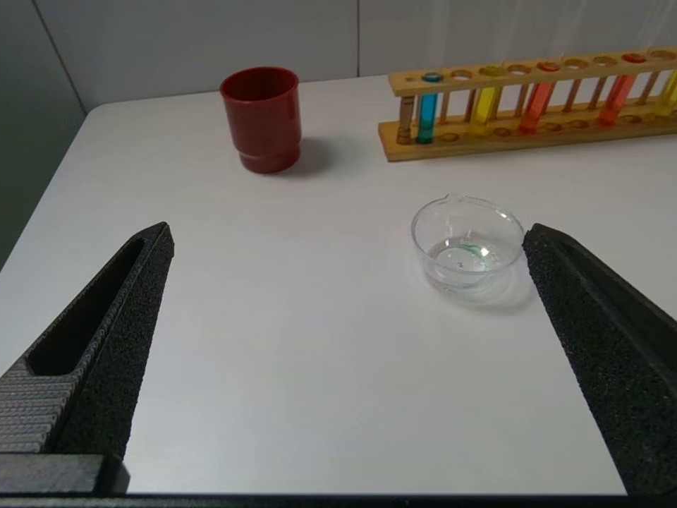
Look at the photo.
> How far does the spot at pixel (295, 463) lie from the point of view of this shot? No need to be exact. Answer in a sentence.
Its depth is about 29 cm.
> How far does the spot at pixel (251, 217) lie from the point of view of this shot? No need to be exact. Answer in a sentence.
Its depth is about 45 cm.
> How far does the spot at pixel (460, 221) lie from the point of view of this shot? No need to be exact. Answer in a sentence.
Its depth is about 42 cm.
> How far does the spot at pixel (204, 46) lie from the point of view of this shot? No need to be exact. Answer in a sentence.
Its depth is about 61 cm.
